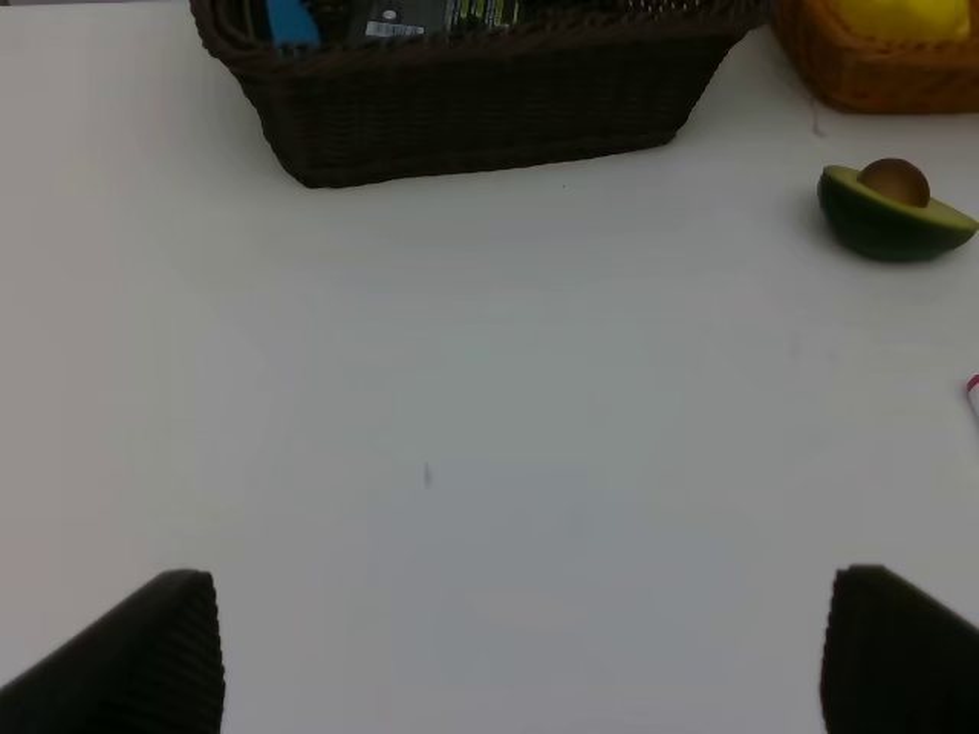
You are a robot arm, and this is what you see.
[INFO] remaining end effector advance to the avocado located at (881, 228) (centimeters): 39.3
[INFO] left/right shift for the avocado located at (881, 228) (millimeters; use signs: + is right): 207
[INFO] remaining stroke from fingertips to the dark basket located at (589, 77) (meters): 0.421
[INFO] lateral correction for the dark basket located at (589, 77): right
